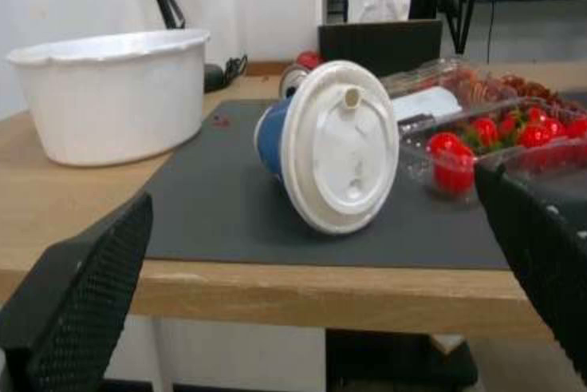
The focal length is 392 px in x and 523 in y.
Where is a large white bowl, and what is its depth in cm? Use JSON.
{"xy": [111, 92], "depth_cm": 38.2}
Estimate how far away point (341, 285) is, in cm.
23.0
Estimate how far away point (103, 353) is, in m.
0.091
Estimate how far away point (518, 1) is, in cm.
242.4
